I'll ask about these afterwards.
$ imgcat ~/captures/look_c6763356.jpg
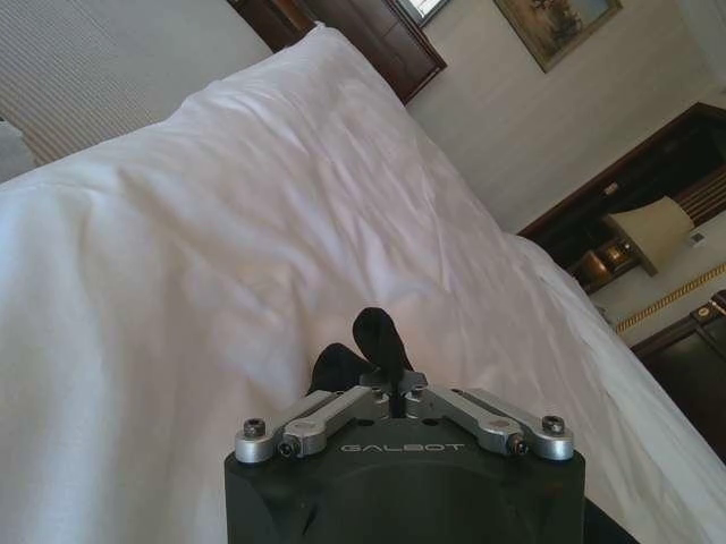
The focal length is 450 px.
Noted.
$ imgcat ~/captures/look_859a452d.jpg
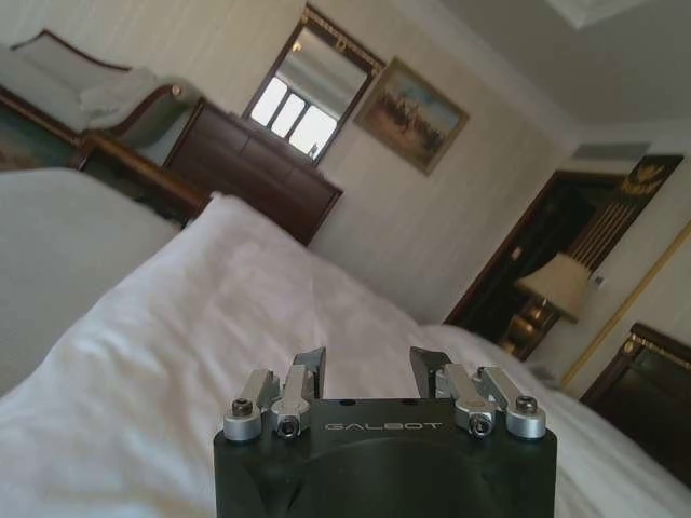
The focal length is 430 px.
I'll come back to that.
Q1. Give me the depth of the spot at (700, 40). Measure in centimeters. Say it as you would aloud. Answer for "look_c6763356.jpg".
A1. three hundred ten centimetres

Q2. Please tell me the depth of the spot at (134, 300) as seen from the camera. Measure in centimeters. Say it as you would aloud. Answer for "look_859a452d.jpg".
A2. fifty-eight centimetres

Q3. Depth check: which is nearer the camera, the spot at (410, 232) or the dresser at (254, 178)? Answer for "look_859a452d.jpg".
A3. the dresser at (254, 178)

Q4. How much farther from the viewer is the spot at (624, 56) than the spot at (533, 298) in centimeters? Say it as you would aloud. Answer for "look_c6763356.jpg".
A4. two hundred fourteen centimetres

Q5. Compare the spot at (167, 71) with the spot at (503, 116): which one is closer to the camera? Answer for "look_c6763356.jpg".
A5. the spot at (167, 71)

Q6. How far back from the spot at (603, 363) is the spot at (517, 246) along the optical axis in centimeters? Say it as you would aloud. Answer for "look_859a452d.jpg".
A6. one hundred forty centimetres

